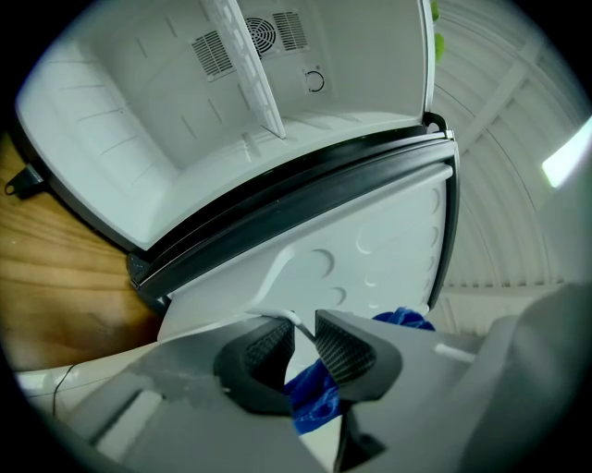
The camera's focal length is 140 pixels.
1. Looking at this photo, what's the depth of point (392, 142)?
4.1 inches.
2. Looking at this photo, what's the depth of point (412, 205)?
5.5 inches.
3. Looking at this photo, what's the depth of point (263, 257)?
4.2 inches.
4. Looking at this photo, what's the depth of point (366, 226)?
5.4 inches.
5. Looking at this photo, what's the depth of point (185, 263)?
4.2 inches.
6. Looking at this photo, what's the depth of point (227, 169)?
5.3 inches.
